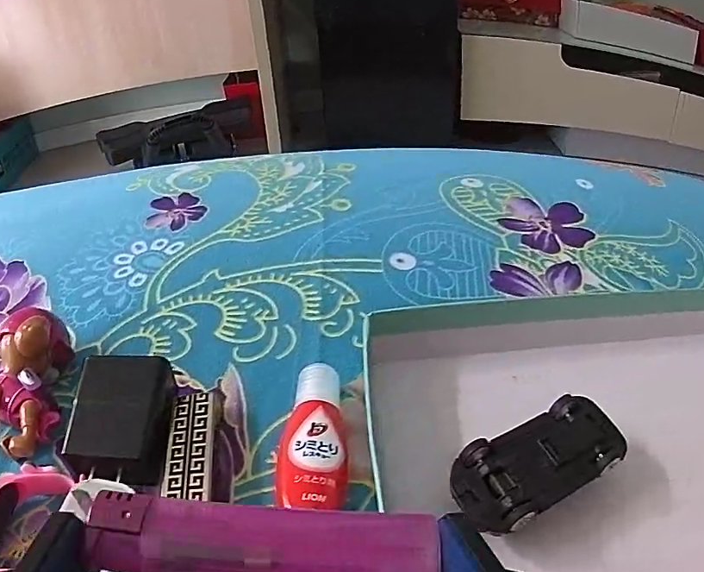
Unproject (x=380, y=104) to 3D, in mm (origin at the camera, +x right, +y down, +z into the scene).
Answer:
(81, -442, 1239)

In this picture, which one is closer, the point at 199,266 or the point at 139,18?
the point at 199,266

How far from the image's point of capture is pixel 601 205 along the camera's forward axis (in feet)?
1.155

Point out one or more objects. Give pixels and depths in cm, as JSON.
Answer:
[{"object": "patterned lighter", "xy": [189, 448], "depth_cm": 19.9}, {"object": "purple lighter", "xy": [258, 543], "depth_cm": 10.0}, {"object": "black charger", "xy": [120, 413], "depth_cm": 19.7}, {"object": "red bottle", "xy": [314, 452], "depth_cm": 19.0}, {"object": "toy pup", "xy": [25, 392], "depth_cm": 20.7}, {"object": "black toy car", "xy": [538, 461], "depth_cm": 17.5}]

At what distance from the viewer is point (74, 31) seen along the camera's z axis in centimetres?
119.1

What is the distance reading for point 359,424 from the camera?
22.2 cm

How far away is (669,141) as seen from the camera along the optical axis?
130.7cm

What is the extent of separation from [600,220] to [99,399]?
32.7cm

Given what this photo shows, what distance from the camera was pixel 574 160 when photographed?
0.399 metres

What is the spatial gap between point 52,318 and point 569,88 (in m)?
1.337

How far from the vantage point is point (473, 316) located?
0.782 feet

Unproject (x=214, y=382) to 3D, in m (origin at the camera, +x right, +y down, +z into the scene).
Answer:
(-0.066, 0.046, 0.243)

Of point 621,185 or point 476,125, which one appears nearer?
point 621,185

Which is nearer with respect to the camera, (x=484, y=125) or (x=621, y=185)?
(x=621, y=185)

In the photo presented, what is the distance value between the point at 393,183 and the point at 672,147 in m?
1.417

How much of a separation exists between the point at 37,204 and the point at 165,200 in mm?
131

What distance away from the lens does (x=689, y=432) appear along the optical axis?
210 mm

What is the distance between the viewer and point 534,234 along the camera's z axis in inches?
12.86
